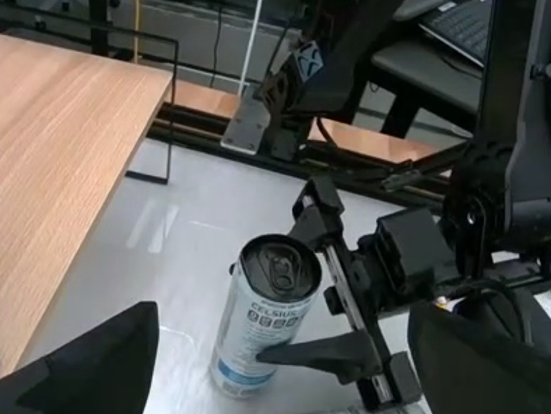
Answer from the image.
1. I'm curious how wide the upright can is. I need it in millimeters. No need to be exact.
54 mm, roughly.
